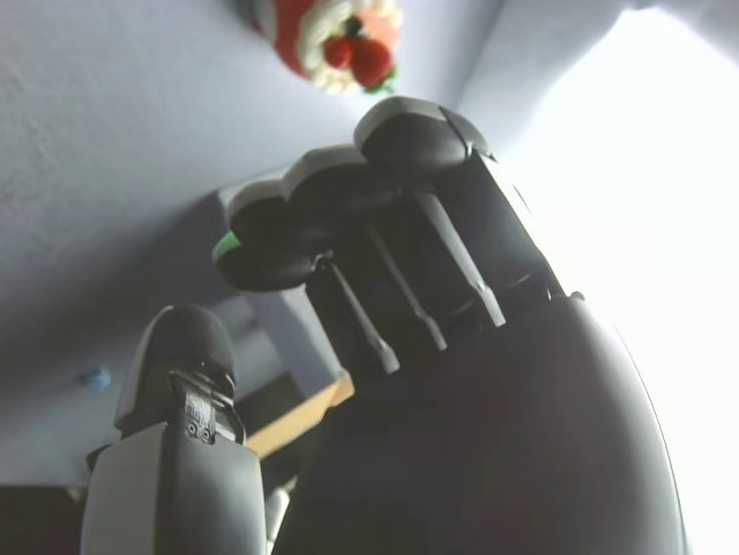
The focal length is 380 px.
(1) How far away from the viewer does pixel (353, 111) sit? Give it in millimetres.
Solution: 313 mm
